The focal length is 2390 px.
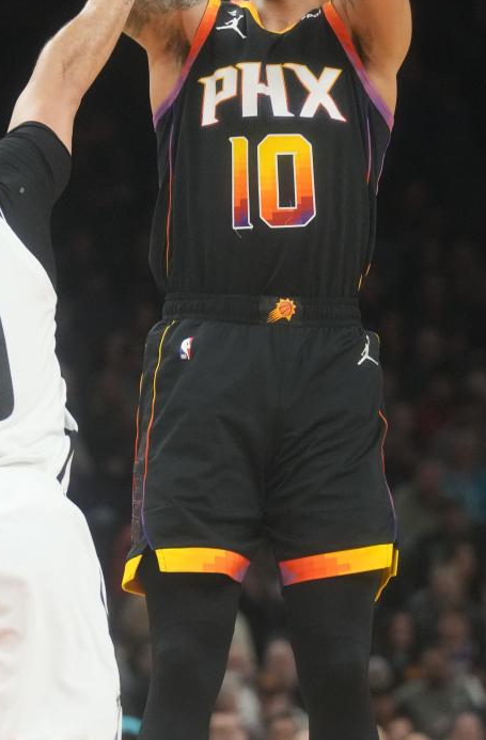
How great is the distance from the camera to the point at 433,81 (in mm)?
21294

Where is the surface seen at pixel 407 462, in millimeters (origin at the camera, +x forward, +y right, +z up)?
(17522, 1205, -681)

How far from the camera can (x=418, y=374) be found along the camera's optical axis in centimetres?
1833

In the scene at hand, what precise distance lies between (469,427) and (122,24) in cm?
1218

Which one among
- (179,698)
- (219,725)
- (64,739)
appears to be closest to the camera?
(64,739)

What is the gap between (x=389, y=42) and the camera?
643cm

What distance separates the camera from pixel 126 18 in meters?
6.06

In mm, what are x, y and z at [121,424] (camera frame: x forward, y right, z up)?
(16277, -830, -371)

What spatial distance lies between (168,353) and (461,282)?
13.1 meters

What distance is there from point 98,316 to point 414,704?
455 centimetres

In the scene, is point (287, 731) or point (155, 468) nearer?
point (155, 468)

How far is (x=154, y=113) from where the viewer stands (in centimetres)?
658

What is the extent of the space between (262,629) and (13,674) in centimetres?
1071

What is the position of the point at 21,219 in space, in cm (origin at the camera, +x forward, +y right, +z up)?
(537, -50, 34)

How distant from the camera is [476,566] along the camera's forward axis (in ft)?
54.3

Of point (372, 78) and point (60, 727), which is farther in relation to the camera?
point (372, 78)

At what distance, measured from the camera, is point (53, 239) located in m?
18.9

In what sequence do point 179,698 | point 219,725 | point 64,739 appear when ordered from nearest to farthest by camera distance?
point 64,739, point 179,698, point 219,725

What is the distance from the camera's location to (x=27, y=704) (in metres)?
4.91

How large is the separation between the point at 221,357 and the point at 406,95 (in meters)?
15.1

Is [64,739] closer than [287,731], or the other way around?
[64,739]

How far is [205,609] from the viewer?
6.10 meters

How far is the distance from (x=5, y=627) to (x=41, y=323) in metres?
0.70
